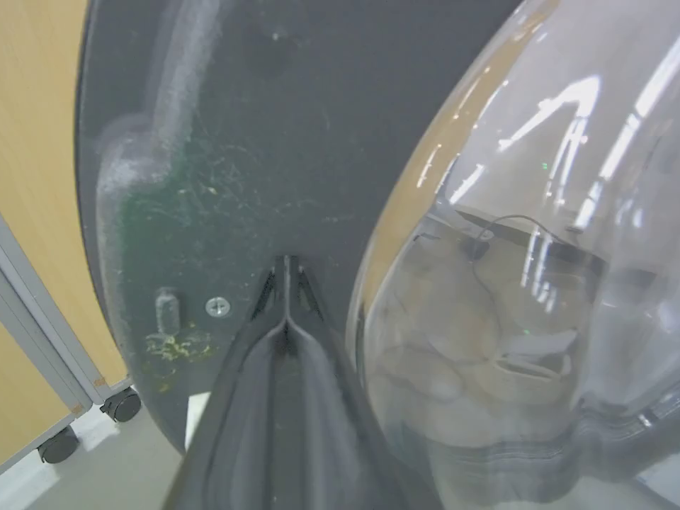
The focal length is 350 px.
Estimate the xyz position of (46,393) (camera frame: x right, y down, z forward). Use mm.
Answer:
(-532, 255, 558)

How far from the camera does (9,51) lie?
35.8cm

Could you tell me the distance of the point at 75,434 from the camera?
0.642 m

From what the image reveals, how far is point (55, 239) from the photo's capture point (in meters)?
0.481

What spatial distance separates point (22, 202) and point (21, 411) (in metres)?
0.386

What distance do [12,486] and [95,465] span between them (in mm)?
159

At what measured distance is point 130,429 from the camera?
657mm

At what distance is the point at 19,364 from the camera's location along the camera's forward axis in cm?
50.5

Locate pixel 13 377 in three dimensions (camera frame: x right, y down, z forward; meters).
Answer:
(-0.547, 0.209, 0.504)

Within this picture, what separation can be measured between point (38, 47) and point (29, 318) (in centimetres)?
40.9

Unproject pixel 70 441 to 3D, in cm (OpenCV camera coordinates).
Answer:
(-54.0, 37.9, 62.5)

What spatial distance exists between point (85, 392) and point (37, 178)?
1.414ft

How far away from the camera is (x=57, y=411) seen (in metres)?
0.587

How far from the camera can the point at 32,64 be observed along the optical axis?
1.248ft

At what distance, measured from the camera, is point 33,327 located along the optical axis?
50.4 cm

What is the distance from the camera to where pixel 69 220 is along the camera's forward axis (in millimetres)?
487
